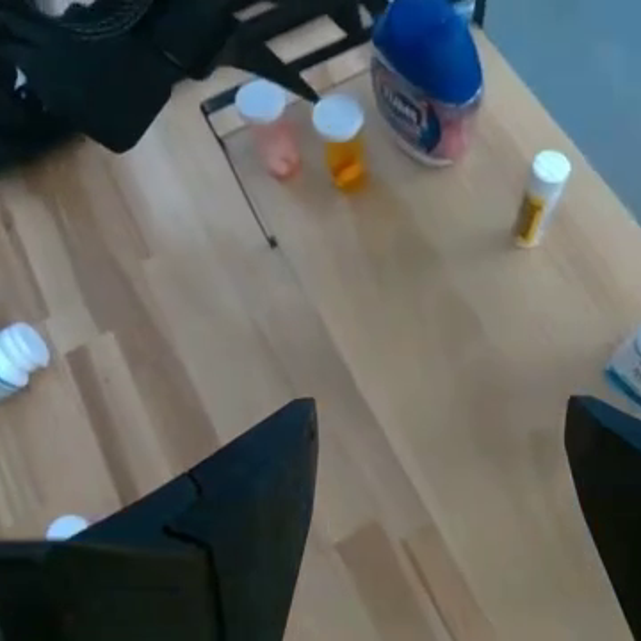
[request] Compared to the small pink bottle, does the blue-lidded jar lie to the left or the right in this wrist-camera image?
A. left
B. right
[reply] B
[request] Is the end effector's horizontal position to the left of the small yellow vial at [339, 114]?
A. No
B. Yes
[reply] A
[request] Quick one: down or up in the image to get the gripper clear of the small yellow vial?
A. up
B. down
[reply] B
